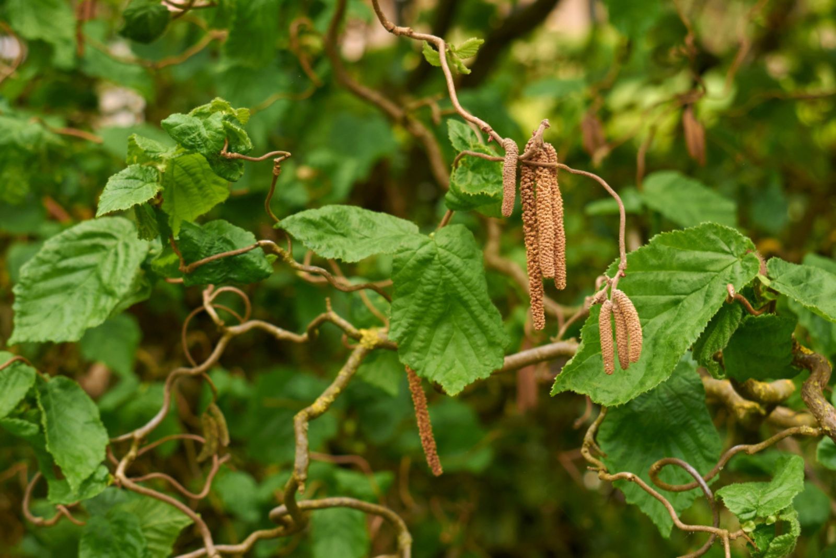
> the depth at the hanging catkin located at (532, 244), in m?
About 0.448 meters from the camera.
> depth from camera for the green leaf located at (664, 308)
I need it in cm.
Estimated at 47.6 centimeters.
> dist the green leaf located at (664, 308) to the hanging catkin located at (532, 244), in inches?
2.7 inches
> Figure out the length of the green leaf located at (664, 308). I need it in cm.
I'd say 9.8 centimeters.
